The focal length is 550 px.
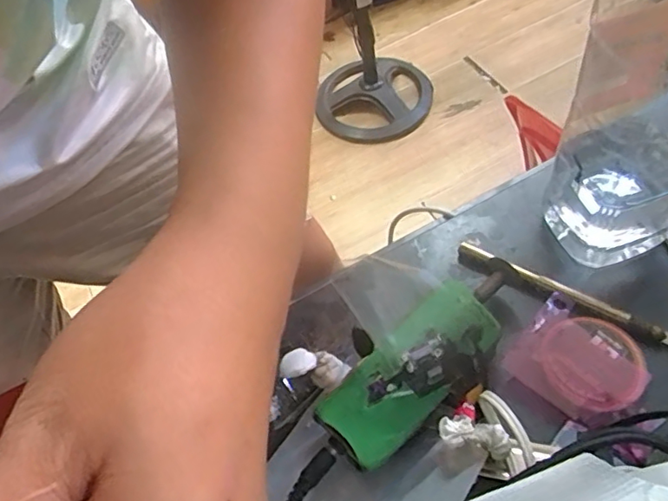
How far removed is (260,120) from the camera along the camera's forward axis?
0.681ft

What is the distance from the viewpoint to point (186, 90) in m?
0.272

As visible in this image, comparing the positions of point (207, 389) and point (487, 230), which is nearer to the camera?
point (207, 389)

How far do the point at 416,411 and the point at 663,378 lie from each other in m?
0.131

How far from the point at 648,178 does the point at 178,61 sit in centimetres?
26.3

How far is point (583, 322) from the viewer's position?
0.948 feet

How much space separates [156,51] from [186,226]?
342mm

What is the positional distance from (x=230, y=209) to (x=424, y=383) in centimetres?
12.4

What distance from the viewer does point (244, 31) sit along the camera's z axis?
9.84 inches

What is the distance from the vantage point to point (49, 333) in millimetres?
552

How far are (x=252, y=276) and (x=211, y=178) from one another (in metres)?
0.039

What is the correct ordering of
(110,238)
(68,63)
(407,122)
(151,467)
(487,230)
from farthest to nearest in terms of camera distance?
(407,122), (110,238), (68,63), (487,230), (151,467)

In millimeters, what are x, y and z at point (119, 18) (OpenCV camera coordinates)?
(-167, -181, 430)

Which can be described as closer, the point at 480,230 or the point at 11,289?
the point at 480,230

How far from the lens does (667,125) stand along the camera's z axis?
28.8cm

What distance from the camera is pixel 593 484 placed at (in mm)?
212

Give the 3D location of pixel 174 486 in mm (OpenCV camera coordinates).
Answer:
(-38, 56, 132)

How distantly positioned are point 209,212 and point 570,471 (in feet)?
0.554

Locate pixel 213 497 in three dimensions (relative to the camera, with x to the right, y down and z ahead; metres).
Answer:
(-0.030, 0.062, 0.138)

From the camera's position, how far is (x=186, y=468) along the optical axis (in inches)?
5.32

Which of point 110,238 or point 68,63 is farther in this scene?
point 110,238

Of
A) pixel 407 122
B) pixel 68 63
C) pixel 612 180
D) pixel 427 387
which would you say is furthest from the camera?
pixel 407 122

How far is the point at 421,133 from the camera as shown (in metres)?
1.468
